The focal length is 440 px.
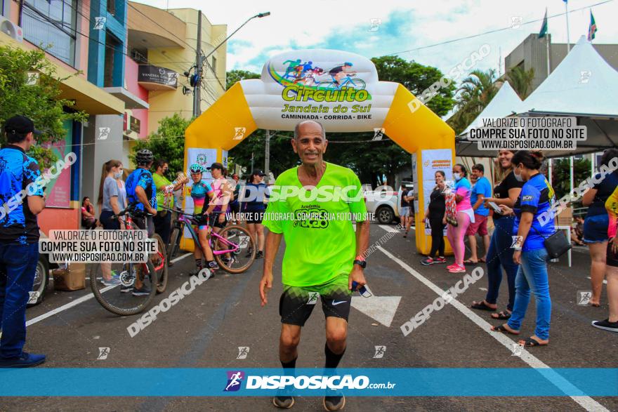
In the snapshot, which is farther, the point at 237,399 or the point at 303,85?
the point at 303,85

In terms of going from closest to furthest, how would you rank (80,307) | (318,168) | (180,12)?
1. (318,168)
2. (80,307)
3. (180,12)

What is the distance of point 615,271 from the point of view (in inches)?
191

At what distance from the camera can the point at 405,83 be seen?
32719mm

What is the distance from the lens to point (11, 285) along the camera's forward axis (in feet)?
12.1

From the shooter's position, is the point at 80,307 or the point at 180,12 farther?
the point at 180,12

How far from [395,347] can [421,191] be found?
6.72 m

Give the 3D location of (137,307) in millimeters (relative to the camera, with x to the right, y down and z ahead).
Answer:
(-2116, 1247, 5414)

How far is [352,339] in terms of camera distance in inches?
177

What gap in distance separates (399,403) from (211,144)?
869 cm

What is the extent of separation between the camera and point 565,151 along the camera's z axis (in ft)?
42.2

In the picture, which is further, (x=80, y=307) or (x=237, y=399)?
(x=80, y=307)

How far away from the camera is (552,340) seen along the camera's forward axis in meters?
4.50

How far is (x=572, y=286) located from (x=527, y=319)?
258cm

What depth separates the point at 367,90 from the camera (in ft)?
34.7

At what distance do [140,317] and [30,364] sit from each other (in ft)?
5.13

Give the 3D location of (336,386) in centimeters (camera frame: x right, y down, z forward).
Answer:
(19, 124, 303)

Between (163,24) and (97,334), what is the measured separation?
29.4 meters

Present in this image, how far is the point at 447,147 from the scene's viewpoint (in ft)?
33.3

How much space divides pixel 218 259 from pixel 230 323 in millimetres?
3049

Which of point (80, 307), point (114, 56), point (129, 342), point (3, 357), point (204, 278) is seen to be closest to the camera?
point (3, 357)

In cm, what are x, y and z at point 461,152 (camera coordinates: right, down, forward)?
(554, -194, 1593)

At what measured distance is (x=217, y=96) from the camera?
38.0 m
